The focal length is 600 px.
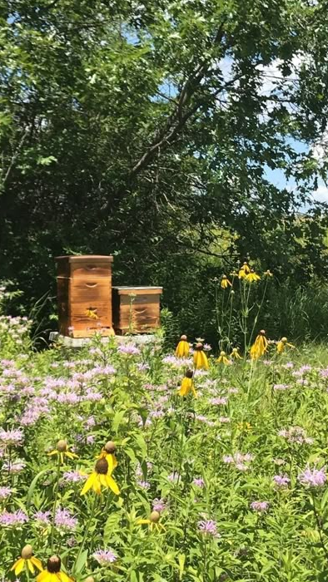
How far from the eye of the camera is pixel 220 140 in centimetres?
599

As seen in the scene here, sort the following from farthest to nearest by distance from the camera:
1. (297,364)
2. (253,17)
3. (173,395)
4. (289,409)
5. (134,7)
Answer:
(134,7)
(253,17)
(297,364)
(289,409)
(173,395)

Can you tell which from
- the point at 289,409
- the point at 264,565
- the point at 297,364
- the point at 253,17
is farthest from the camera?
the point at 253,17

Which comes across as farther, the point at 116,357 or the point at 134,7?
the point at 134,7

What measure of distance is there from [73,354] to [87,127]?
2.83m

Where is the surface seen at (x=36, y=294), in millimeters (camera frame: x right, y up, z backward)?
(-1392, -41, -6549)

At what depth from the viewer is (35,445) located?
7.38 ft

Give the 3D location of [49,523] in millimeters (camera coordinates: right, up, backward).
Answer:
(-303, -617, -1592)

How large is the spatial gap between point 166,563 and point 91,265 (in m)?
3.98

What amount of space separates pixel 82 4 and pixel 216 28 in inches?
57.4

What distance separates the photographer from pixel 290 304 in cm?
710

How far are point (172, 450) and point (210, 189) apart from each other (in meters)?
4.21

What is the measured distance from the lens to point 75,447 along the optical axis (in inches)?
83.4

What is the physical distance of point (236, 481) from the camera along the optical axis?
2.22 m

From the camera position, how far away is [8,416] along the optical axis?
2058mm

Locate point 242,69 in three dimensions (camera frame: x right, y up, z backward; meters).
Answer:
(0.85, 2.39, -6.48)

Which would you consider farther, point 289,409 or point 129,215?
point 129,215

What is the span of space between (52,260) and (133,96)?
1.89m

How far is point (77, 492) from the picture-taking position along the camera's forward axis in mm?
1848

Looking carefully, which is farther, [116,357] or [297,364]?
[297,364]

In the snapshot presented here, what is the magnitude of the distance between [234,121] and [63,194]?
6.90 feet

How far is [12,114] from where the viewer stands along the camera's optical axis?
5.54 metres

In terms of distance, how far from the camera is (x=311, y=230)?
283 inches
